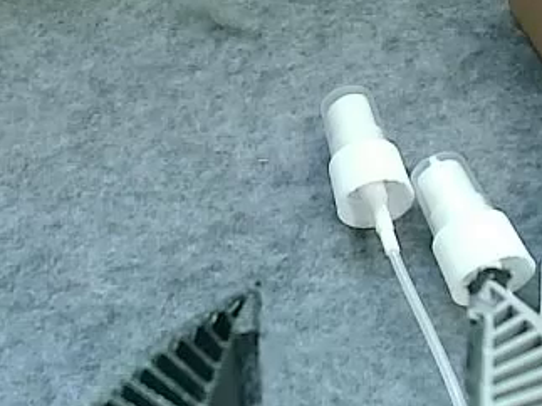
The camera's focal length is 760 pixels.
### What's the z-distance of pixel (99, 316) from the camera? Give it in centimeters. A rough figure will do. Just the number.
23

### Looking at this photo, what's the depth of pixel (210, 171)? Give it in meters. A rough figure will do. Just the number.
0.25

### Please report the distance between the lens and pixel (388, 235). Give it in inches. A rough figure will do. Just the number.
8

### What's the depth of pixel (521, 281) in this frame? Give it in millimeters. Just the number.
200

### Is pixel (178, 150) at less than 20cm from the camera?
Nope.

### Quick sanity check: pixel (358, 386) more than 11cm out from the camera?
Yep.

